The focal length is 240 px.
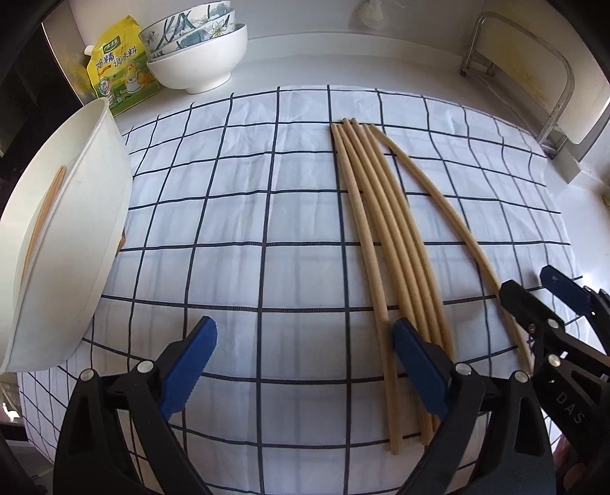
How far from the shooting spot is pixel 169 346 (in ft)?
0.259

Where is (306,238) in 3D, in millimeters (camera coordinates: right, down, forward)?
(1, -10, 139)

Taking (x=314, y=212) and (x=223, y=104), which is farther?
(x=223, y=104)

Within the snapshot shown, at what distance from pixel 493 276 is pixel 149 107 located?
448 mm

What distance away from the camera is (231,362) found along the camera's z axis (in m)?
0.113

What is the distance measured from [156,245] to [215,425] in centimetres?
12.5

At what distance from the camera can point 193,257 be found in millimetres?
137

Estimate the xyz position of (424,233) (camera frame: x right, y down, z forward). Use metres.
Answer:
(0.078, -0.014, 0.138)

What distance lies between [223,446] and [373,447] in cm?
8.2

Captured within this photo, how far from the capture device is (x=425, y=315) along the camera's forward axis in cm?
11.5

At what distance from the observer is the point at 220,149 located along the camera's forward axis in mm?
173

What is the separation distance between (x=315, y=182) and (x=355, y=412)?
144 millimetres

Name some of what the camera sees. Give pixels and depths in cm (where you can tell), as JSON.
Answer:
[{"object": "chopstick", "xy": [48, 204]}, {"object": "yellow packet", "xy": [117, 64]}, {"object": "checked cloth", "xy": [228, 228], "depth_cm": 14.4}, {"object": "tilted white container", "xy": [88, 228]}]

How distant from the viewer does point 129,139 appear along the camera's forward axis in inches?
7.63

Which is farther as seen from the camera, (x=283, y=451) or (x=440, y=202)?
(x=440, y=202)

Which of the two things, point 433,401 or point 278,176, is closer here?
point 433,401

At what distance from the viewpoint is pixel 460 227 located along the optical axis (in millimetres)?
136

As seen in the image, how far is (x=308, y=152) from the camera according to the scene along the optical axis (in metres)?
0.166
